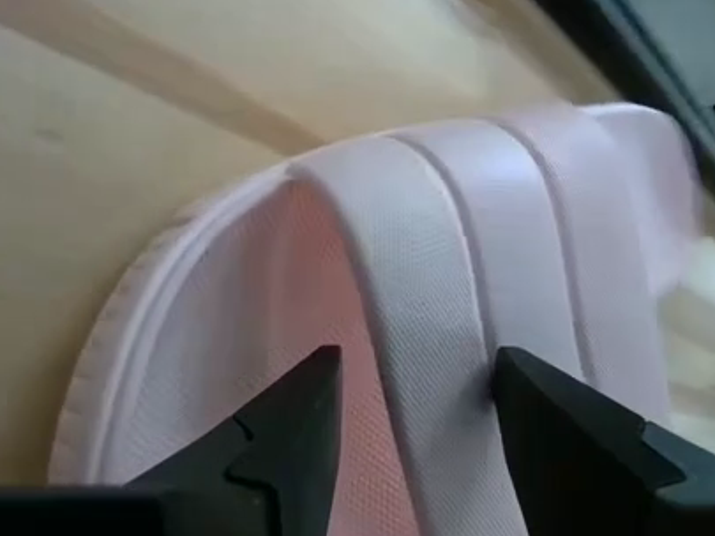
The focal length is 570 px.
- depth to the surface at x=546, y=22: 21.2 cm
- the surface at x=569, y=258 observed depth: 11.6 cm
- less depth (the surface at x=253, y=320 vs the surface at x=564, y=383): the surface at x=564, y=383
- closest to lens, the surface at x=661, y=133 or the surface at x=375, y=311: the surface at x=375, y=311
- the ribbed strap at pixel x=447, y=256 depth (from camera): 10.0 cm
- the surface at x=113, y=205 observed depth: 10.5 cm
